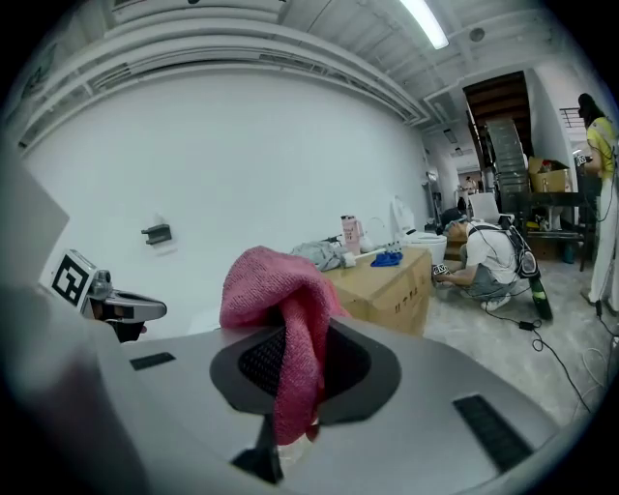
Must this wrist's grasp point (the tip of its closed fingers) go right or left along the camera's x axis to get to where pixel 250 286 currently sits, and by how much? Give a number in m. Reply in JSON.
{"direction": "left", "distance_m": 0.029}

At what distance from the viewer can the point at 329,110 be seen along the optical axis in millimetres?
1320

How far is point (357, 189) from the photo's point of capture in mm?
1516

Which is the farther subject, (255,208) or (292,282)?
(255,208)

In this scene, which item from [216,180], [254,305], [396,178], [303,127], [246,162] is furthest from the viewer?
[396,178]

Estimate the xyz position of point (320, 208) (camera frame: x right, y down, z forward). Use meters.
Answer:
(0.069, -0.321, 1.291)

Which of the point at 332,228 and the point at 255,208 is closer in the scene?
the point at 255,208

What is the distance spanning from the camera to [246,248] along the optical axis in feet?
3.280

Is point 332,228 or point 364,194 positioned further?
point 364,194

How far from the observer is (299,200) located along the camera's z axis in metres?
1.189

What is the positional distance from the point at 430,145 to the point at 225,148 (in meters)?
4.676

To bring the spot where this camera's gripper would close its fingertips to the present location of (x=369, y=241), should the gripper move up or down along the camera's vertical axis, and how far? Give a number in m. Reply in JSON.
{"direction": "up", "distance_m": 0.072}

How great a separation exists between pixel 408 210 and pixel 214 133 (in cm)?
238.6

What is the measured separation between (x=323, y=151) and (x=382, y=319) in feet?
4.746

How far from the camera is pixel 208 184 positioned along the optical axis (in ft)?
2.788

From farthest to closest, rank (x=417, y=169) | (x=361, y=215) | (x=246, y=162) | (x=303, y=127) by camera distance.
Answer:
(x=417, y=169)
(x=361, y=215)
(x=303, y=127)
(x=246, y=162)

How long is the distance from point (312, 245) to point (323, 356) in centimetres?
99.6

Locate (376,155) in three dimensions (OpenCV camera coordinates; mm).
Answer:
(854, -1192, 1702)

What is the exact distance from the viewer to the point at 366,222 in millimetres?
1589

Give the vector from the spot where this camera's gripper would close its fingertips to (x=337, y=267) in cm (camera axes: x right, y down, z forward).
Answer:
(13.8, 7.3, 67.4)

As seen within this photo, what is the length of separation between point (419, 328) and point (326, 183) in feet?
4.385

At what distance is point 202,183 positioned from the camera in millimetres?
830

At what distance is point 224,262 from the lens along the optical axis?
3.047ft

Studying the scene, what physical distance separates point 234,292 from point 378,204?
1.910m

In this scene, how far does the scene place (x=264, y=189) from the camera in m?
1.048

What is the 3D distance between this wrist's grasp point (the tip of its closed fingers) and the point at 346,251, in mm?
815

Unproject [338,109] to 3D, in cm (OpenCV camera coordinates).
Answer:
(30.0, -160.9, 138.0)
